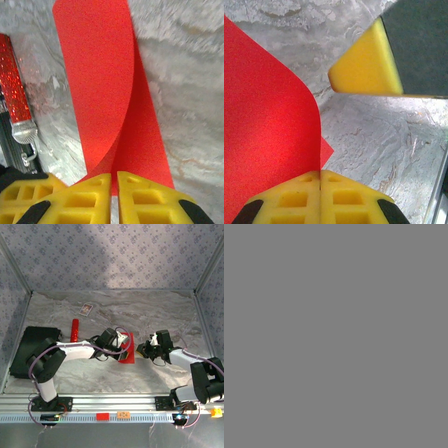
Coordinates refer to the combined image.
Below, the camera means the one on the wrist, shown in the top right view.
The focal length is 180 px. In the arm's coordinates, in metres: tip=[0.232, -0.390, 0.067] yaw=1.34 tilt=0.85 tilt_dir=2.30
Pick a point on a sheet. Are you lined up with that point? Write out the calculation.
Sheet: at (234, 117)
Spot straight below the gripper: (284, 173)
Gap right in the picture: about -0.036 m
Gap up in the picture: about 0.037 m
Picture right, in the arm's axes = (cos(yaw), sin(yaw)) = (cos(1.34), sin(1.34)) = (0.229, 0.973)
Picture up, in the arm's axes = (-sin(yaw), cos(yaw)) = (-0.973, 0.229)
Move = gap right * picture right + gap up * picture up = -0.036 * (0.229, 0.973) + 0.037 * (-0.973, 0.229) = (-0.044, -0.027) m
Target = tip + move = (0.232, -0.390) + (-0.044, -0.027) = (0.188, -0.417) m
Distance to move = sqrt((-0.044)^2 + (-0.027)^2) = 0.052 m
Lined up (within 0.02 m)? 0.052 >= 0.02, so no
